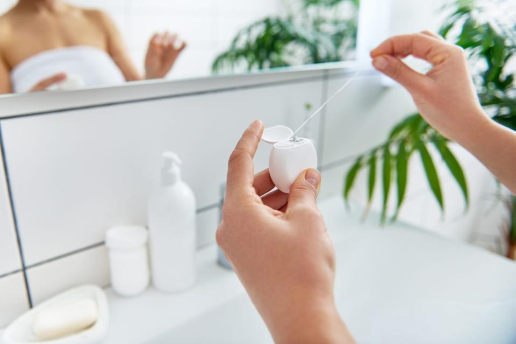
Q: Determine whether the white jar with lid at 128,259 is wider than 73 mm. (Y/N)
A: N.
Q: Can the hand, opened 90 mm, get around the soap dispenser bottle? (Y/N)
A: Y.
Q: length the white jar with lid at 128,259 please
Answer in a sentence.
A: Lengthwise, the white jar with lid at 128,259 comes in at around 90 mm.
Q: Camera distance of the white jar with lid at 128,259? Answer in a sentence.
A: The distance from the camera to the white jar with lid at 128,259 is 778 mm.
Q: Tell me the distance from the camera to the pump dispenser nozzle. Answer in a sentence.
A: From where the picture was taken, the pump dispenser nozzle is about 765 mm away.
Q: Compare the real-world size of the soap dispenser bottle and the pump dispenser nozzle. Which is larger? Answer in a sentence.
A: In actual size, the bigger of the pump dispenser nozzle and the soap dispenser bottle is the soap dispenser bottle.
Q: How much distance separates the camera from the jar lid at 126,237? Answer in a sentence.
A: The camera is separated from the jar lid at 126,237 by 776 mm.
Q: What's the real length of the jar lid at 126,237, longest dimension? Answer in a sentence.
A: The maximum extent of the jar lid at 126,237 is roughly 55 mm.
